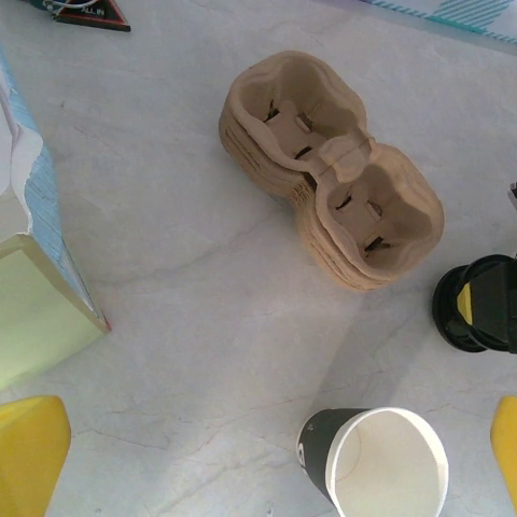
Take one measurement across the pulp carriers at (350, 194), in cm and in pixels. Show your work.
Real span ≈ 21.0 cm
Opposite edges: (248, 68), (410, 268)
Apparent span = √((410 - 248)² + (268 - 68)²) = 257 px
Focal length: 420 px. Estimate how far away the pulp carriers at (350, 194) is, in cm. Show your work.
Distance = focal length · real span / apparent span = 420 · 21.0 / 257 = 34.3 cm
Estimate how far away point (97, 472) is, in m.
0.325
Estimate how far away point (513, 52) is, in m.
0.595
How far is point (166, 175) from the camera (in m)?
0.396
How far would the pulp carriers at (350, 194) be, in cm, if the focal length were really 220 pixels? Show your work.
Distance = focal length · real span / apparent span = 220 · 21.0 / 257 = 18.0 cm
